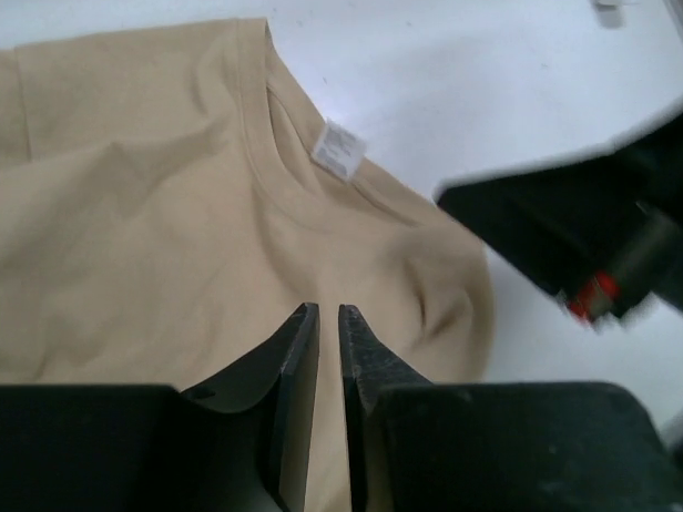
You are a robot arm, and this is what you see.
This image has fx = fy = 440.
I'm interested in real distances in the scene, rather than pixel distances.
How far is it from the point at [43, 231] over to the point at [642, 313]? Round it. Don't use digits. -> Seventeen inches
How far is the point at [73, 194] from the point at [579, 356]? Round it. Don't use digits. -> Fifteen inches
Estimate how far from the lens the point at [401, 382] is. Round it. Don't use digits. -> Three inches
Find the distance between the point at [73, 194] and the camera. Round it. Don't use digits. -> Ten inches
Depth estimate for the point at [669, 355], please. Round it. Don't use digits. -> Fourteen inches
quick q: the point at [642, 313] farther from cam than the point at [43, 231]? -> Yep
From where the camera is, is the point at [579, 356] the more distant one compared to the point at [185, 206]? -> Yep
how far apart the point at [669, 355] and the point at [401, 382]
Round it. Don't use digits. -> Fifteen inches
